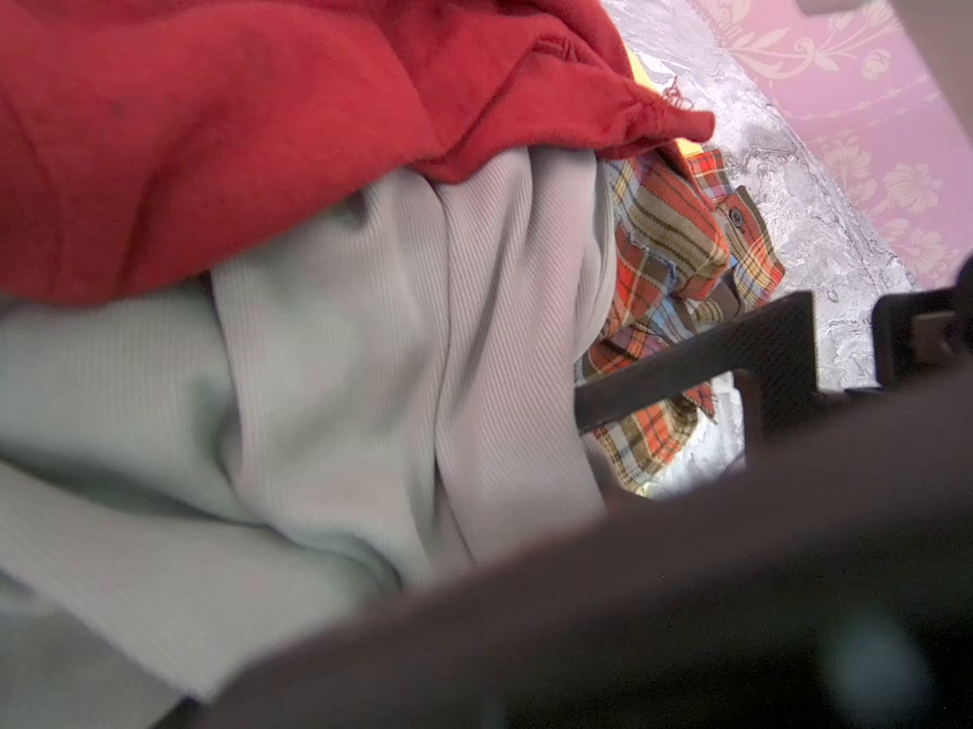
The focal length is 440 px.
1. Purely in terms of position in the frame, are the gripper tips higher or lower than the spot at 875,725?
Higher.
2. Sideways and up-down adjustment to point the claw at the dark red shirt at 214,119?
Left 5.0 centimeters / up 8.5 centimeters.
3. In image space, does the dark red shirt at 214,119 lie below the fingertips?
No.
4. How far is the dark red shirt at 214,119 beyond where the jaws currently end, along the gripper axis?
Approximately 2.2 centimeters.
